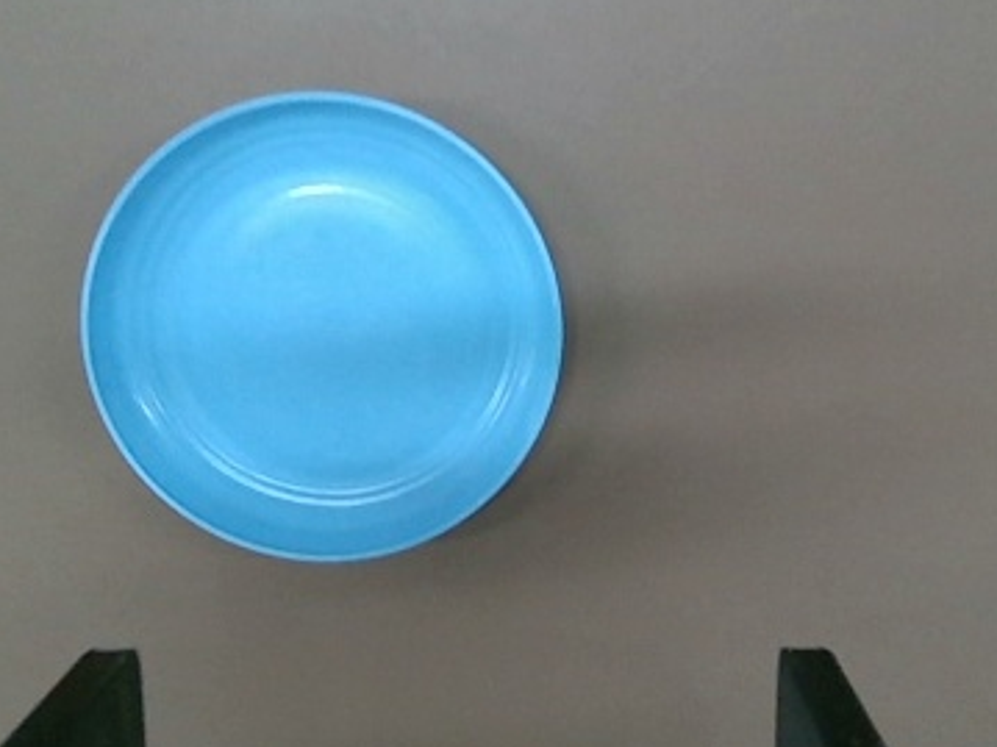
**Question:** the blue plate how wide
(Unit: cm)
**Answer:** About 19.7 cm.

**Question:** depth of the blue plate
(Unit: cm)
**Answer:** About 46.2 cm.

